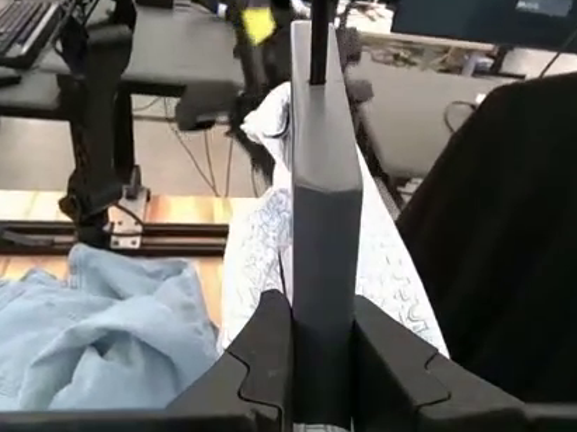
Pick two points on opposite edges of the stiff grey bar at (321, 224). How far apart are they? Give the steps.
Actual size ≈ 1.1 cm
Edges: (293, 224), (358, 224)
Size in pixels = 358 − 293 = 65 px
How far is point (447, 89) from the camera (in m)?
1.208
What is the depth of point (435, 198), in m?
0.553
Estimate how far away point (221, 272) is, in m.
0.825
